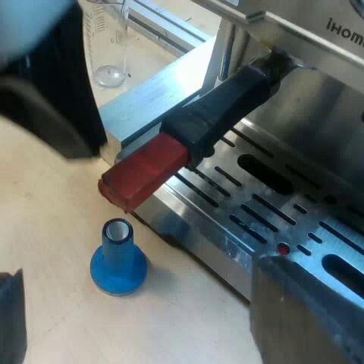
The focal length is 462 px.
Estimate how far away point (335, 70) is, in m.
0.23
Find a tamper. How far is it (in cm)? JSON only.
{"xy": [119, 265], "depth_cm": 38.1}
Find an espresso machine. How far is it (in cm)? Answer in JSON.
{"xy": [315, 129], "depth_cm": 40.1}
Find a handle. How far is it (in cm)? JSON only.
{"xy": [221, 106], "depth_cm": 26.1}
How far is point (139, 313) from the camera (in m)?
0.39
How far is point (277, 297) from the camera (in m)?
0.10
